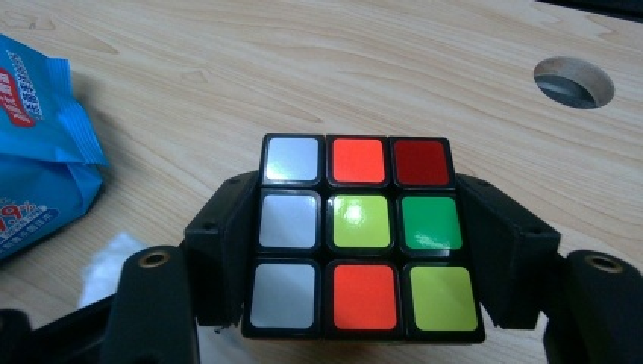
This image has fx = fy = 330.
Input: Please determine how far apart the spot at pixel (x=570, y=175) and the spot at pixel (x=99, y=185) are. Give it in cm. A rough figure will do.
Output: Straight line: 26 cm.
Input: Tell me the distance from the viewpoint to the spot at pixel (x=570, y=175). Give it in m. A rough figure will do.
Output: The camera is 0.19 m from the spot at pixel (x=570, y=175).
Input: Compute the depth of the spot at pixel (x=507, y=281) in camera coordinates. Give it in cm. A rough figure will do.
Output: 7 cm from the camera.
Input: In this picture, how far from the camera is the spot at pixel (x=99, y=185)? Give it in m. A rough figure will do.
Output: It's about 0.18 m away.
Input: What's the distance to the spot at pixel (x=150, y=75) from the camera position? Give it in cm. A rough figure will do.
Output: The spot at pixel (x=150, y=75) sits about 24 cm away.
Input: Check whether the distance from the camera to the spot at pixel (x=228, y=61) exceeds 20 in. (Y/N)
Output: N
